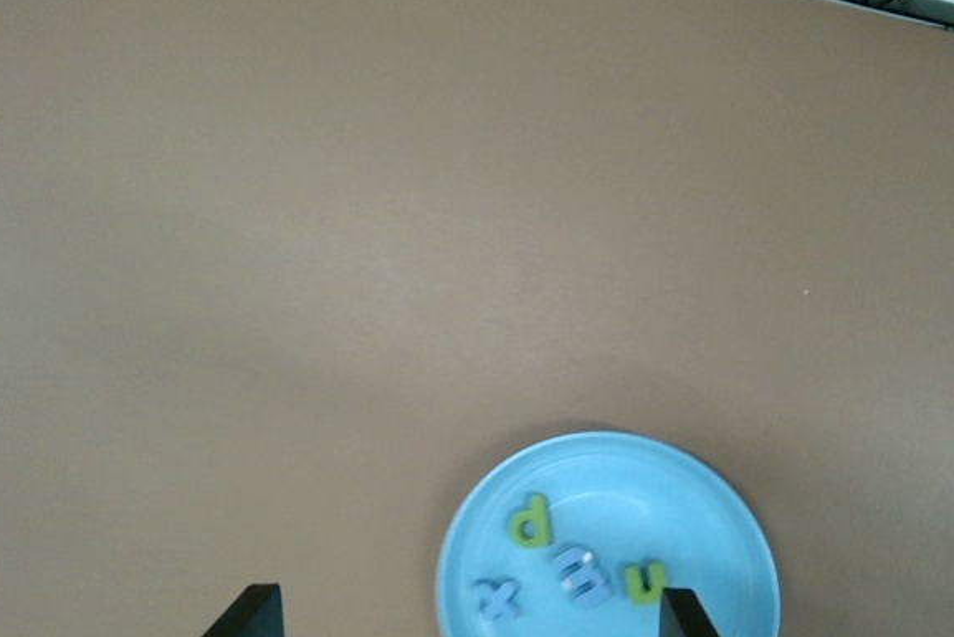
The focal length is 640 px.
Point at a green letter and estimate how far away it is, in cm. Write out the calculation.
Position in the image: (529, 523)
Edges: (530, 497), (530, 546)
Size in the image = 546 - 497 = 49 px
True size: about 3.1 cm
Distance from the camera = focal length * true size / size in the image = 640 * 3.1 / 49 = 40.5 cm
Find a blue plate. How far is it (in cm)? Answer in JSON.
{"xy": [562, 551], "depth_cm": 40.1}
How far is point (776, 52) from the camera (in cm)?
38.3
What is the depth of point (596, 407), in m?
0.403
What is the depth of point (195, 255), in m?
0.450
